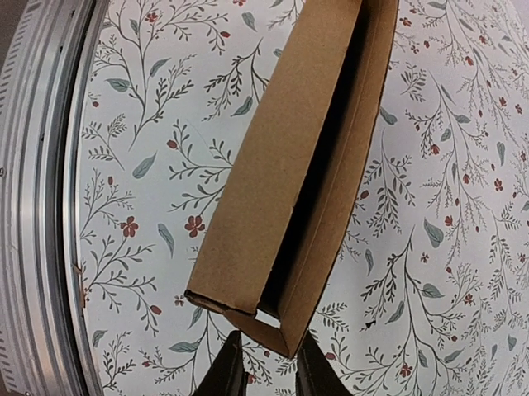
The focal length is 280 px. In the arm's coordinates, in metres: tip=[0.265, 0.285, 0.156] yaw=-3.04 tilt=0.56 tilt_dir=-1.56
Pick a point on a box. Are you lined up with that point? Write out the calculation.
Box: pixel (270, 247)
Spot straight below the gripper: (269, 341)
Error right in the picture ≈ 0.001 m
Error up in the picture ≈ 0.034 m
Picture right, in the arm's axes = (cos(yaw), sin(yaw)) = (cos(-3.04), sin(-3.04)) = (-0.995, -0.101)
Picture up, in the arm's axes = (-sin(yaw), cos(yaw)) = (0.101, -0.995)
Move = error right * picture right + error up * picture up = 0.001 * (-0.995, -0.101) + 0.034 * (0.101, -0.995) = (0.002, -0.034) m
Target = tip + move = (0.265, 0.285) + (0.002, -0.034) = (0.267, 0.251) m
Length of the move = sqrt(0.002^2 + (-0.034)^2) = 0.034 m
Lined up (within 0.02 m)? 0.034 >= 0.02, so no
